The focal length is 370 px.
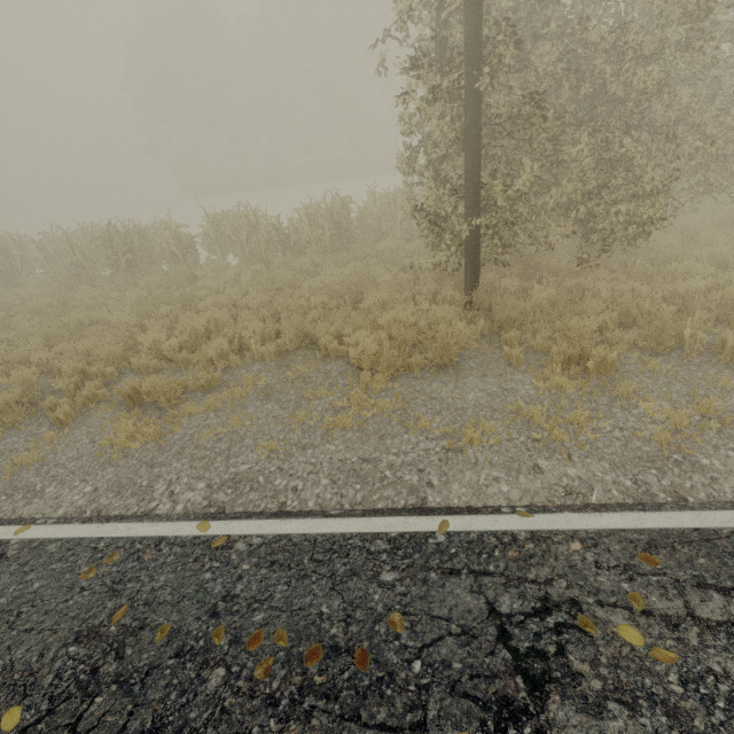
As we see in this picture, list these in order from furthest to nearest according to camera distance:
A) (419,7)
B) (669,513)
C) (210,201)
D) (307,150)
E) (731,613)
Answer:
(307,150) → (210,201) → (419,7) → (669,513) → (731,613)

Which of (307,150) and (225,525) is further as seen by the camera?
(307,150)

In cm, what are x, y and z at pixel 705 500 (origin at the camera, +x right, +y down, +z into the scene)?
(308, 122, 334)

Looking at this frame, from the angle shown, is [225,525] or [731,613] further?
[225,525]

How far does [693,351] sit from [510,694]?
535 cm

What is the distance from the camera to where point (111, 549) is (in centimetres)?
360

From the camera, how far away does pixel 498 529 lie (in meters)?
3.26

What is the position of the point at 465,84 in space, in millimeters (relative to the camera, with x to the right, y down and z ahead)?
(1486, -4285, 5562)

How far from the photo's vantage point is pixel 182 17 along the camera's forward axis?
3145 centimetres

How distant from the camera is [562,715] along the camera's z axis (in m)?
2.17

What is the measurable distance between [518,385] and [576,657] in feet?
10.8

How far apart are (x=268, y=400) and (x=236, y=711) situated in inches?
148

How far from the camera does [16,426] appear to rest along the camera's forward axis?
585cm

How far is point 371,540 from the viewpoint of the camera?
10.9 ft

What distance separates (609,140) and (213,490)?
9.14 m

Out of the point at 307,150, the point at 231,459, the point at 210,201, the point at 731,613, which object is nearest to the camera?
the point at 731,613

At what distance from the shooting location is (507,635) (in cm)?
255

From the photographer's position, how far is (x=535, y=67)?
6594 mm

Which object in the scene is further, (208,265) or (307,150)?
(307,150)

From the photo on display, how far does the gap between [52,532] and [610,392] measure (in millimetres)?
6726
